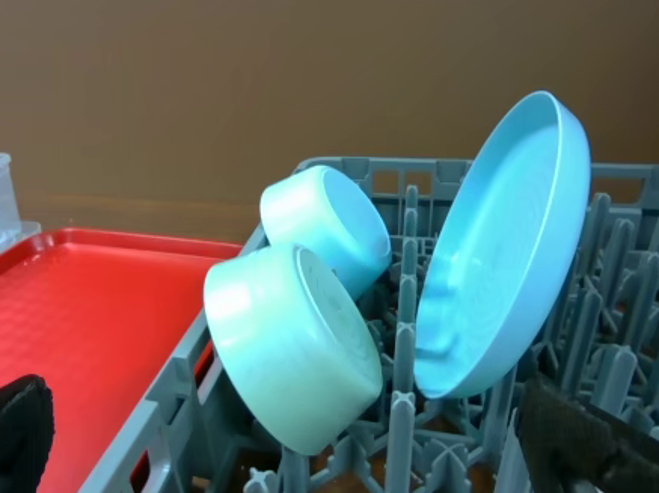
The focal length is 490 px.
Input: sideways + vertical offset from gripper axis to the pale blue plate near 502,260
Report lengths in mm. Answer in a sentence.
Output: The alignment correction needed for the pale blue plate near 502,260 in the end effector's frame is 142 mm right and 85 mm down.
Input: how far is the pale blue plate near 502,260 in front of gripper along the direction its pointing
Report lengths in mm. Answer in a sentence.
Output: The forward distance from the fingertips along the tool axis to the pale blue plate near 502,260 is 210 mm.
